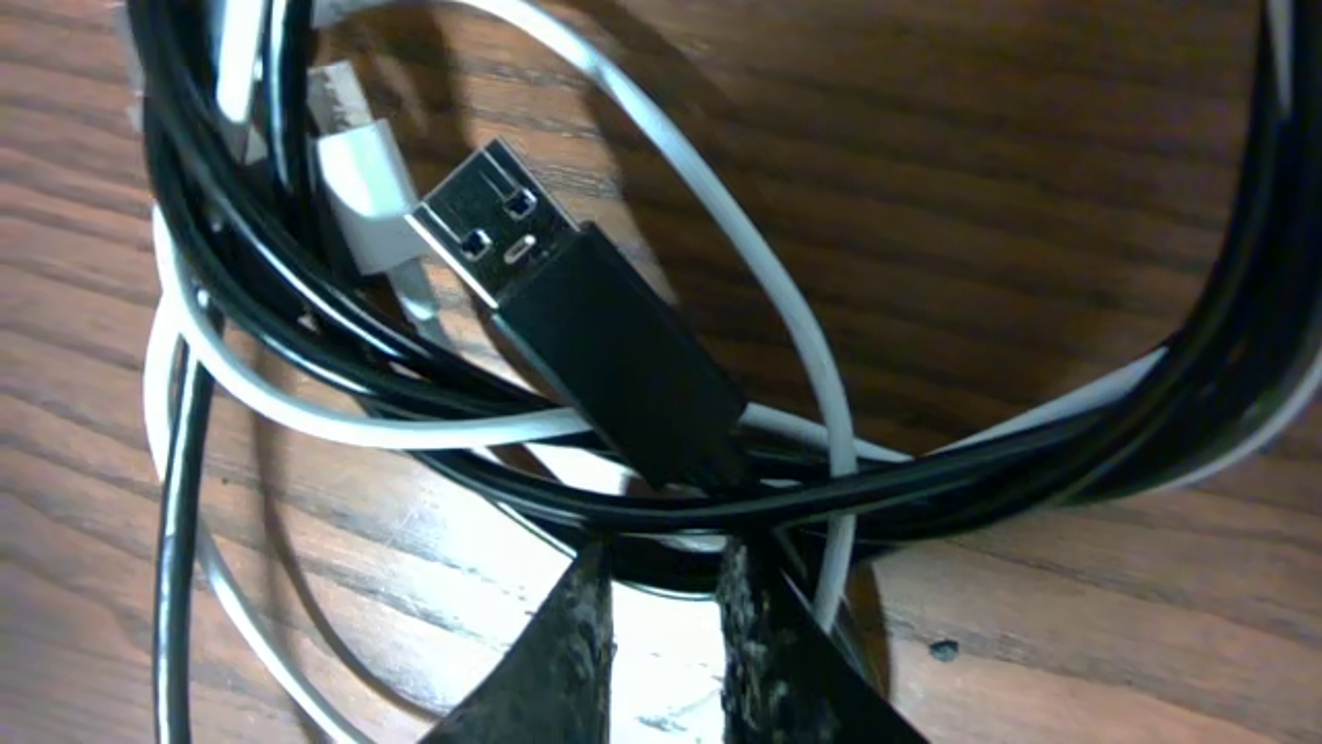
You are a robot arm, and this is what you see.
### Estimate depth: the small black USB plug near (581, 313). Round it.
Around 7 centimetres.

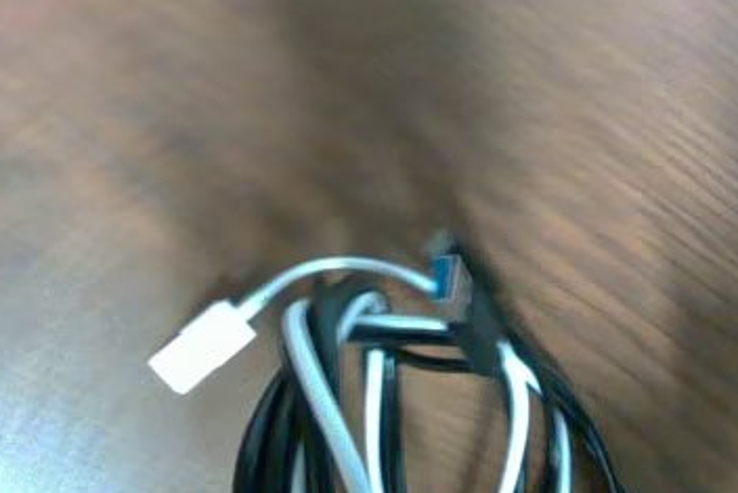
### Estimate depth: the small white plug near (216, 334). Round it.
Around 20 centimetres.

